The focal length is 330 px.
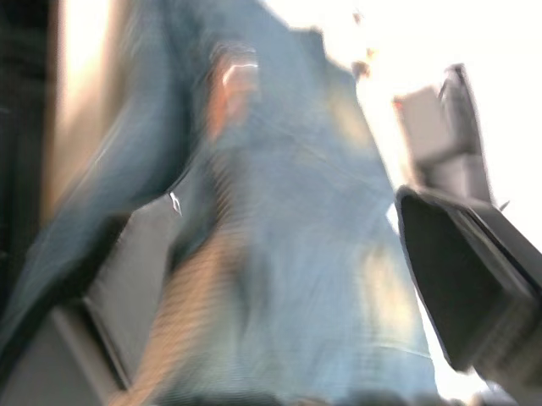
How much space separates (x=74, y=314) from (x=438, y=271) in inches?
3.11

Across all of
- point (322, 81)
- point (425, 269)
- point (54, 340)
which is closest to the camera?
point (54, 340)

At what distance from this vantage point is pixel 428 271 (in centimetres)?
8.3

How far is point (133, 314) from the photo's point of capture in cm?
7.5

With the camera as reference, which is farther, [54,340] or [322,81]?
[322,81]

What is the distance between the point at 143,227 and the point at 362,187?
0.989 ft

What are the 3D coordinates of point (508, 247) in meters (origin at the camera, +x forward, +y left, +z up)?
(0.065, -0.047, -0.009)

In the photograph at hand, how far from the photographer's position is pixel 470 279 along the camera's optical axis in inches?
2.64

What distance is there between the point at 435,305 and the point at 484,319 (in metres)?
0.01

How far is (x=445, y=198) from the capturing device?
8.2cm

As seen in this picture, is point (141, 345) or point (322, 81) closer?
point (141, 345)

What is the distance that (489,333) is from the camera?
0.07 meters

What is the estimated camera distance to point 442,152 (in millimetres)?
757

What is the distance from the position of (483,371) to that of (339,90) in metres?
0.41

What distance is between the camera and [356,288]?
0.908 ft

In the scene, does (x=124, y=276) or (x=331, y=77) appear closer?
(x=124, y=276)

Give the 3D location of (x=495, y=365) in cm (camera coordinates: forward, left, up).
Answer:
(6.5, -4.5, -3.3)

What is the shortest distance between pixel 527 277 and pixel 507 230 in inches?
0.48

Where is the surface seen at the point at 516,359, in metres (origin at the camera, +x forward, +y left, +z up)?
(0.062, -0.046, -0.030)

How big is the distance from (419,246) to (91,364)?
8.2 cm

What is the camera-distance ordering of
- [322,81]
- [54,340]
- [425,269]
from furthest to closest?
[322,81] → [425,269] → [54,340]

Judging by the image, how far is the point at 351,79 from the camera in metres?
0.48

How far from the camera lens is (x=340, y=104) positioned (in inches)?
16.47
